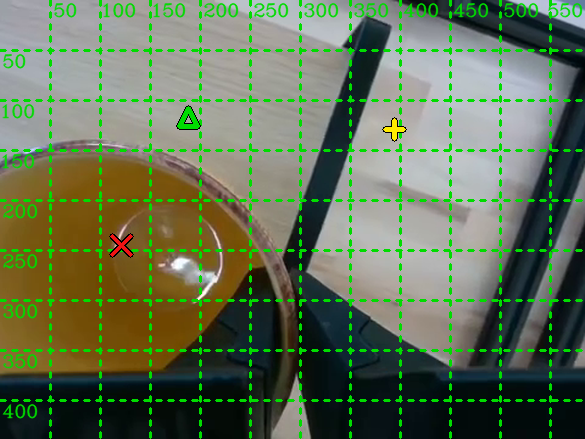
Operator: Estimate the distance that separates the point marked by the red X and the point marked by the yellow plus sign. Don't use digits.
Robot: two hundred sixty-six millimetres
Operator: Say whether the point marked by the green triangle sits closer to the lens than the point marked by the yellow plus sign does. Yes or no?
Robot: yes
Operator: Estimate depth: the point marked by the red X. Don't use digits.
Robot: one hundred forty-three millimetres
